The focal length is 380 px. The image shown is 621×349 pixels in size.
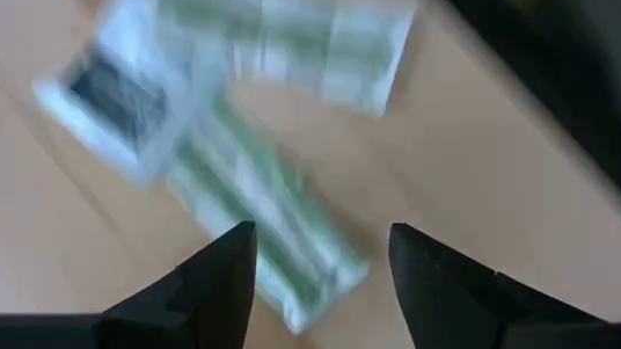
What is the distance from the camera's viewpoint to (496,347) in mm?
62

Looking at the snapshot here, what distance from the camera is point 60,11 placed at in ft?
0.465

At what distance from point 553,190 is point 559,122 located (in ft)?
0.079

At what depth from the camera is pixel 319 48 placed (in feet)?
0.451

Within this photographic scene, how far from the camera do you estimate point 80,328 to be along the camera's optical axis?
0.107ft

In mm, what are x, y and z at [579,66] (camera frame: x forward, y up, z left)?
(132, 37, -92)

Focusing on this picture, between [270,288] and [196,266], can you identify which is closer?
[196,266]

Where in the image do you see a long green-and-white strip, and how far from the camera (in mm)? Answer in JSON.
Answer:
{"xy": [271, 241], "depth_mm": 133}

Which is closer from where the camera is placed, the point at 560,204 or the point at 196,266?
the point at 196,266

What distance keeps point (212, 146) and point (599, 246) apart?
14.0cm

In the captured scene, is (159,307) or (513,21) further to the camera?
(513,21)

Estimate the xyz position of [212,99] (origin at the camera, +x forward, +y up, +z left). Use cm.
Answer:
(13.7, 2.8, 3.6)

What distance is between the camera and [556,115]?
13.4 cm

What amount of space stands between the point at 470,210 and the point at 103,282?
0.136 m

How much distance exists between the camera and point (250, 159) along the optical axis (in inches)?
5.36

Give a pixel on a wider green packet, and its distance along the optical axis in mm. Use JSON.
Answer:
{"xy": [287, 27], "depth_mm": 138}

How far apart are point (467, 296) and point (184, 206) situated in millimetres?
101

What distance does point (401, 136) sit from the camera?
5.33 inches

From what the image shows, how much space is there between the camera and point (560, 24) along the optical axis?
0.428 ft

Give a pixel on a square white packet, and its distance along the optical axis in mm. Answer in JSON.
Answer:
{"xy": [114, 85], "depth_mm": 138}
